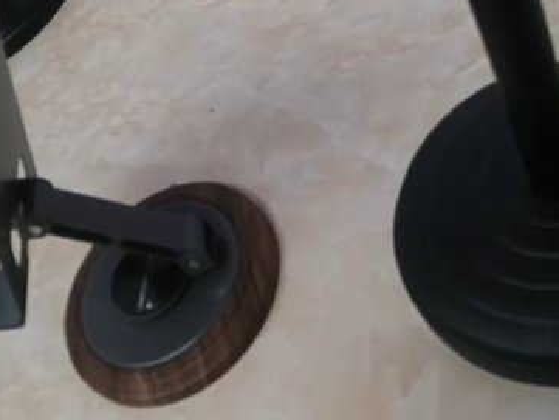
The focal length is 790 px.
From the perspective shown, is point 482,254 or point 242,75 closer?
point 482,254

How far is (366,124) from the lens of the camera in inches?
11.97

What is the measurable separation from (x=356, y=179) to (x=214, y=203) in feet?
0.19

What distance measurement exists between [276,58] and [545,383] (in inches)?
7.64

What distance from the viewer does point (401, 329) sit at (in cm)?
25.0

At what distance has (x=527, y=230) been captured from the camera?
0.22m

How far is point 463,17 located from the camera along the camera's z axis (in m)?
0.31

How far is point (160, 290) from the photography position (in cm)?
28.5

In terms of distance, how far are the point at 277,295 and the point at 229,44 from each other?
0.470ft

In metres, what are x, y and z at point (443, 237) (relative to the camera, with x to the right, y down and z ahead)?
(0.050, 0.008, 0.239)

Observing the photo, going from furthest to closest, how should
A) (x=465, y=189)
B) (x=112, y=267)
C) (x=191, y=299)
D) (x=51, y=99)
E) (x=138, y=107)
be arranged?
1. (x=51, y=99)
2. (x=138, y=107)
3. (x=112, y=267)
4. (x=191, y=299)
5. (x=465, y=189)

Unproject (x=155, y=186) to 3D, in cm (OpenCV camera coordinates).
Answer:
(-5.3, -1.0, 33.9)

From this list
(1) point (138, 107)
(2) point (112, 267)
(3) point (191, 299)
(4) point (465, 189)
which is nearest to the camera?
(4) point (465, 189)

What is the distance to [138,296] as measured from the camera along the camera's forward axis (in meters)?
0.29

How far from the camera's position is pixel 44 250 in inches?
13.83

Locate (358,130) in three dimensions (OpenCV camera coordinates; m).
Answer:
(0.030, -0.031, 0.304)

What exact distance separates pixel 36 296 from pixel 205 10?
16.5cm

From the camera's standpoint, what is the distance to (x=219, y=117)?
34.5 cm

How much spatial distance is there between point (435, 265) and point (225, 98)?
15.0 centimetres

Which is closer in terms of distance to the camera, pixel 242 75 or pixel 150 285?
pixel 150 285

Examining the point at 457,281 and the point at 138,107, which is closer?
the point at 457,281

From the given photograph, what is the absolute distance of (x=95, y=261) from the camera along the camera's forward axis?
31.6cm

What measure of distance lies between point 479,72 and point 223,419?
6.23 inches
